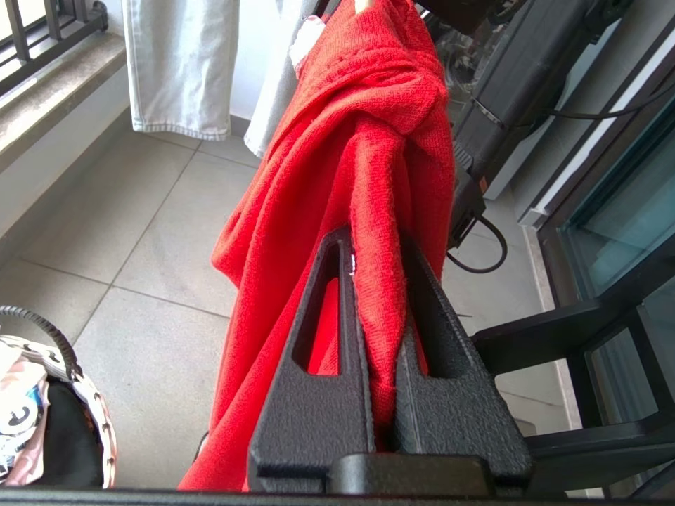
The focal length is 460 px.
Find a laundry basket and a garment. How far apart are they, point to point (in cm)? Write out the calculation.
Laundry basket: at (58, 360), depth ≈ 61.6 cm
Garment: at (180, 32), depth ≈ 79.1 cm
Difference across the image ≈ 54.5 cm
Depth difference = 79.1 - 61.6 = 17.5 cm
Straight-line distance = √(difference across the image² + depth difference²) = √(54.5² + 17.5²) = 57.2 cm
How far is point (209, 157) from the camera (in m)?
1.53
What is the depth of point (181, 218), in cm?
130.9
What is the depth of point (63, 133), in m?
1.15
